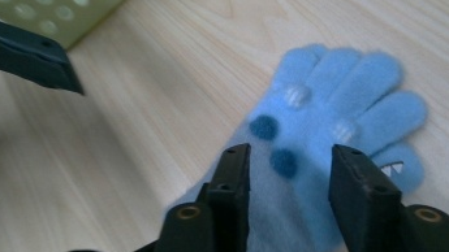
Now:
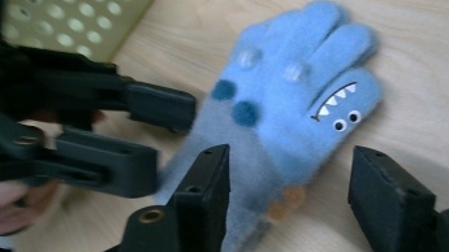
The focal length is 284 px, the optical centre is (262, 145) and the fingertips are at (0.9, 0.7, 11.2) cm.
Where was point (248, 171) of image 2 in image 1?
[278, 224]
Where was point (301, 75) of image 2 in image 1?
[351, 139]
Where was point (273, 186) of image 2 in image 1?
out of view
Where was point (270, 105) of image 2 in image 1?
[311, 158]
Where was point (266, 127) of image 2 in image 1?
[303, 182]
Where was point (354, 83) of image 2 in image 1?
[401, 163]
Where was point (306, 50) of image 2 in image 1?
[358, 106]
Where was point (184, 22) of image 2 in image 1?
[212, 4]
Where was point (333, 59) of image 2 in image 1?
[385, 128]
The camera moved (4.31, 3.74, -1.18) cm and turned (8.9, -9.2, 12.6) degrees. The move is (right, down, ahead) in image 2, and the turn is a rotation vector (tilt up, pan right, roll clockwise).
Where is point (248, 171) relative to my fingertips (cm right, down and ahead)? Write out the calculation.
In image 1: (278, 224)
Lens distortion: small
Corrected for the turn = (278, 224) rotated by (-8.9, 9.2, -12.6) degrees = (350, 266)
Shift in x = 350 - 248 = 102 px
Pixels from centre = 350 - 262 = 88 px
Depth = (focal length × move right - pixels from centre × move ahead) / shift = (284 × 4.31 - 88 × (-1.18)) / 102 = (1224.04 - (-103.84)) / 102 = 1327.88 / 102 = 13.0 cm
Right of the camera = (x - centre x) × depth / focal length = (248 - 262) × 13.0 / 284 = -0.6 cm
Down from the camera = (y - centre y) × depth / focal length = (171 - 145) × 13.0 / 284 = 1.2 cm
From the fingertips = (right, down, depth) - fingertips = (-0.6, 1.2, 13.0) - (0.9, 0.7, 11.2) = (-1.5, 0.5, 1.8) cm
Would closing now pinch that exact spot? maybe
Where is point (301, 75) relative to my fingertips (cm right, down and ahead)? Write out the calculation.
In image 1: (351, 139)
Lens distortion: small
Corrected for the turn = (351, 139) rotated by (-8.9, 9.2, -12.6) degrees = (406, 158)
Shift in x = 406 - 301 = 105 px
Pixels from centre = 406 - 262 = 144 px
Depth = (focal length × move right - pixels from centre × move ahead) / shift = (284 × 4.31 - 144 × (-1.18)) / 105 = (1224.04 - (-169.92)) / 105 = 1393.96 / 105 = 13.3 cm
Right of the camera = (x - centre x) × depth / focal length = (301 - 262) × 13.3 / 284 = 1.8 cm
Down from the camera = (y - centre y) × depth / focal length = (75 - 145) × 13.3 / 284 = -3.3 cm
From the fingertips = (right, down, depth) - fingertips = (1.8, -3.3, 13.3) - (0.9, 0.7, 11.2) = (0.9, -4.0, 2.1) cm
Would closing now pinch that exact spot? no
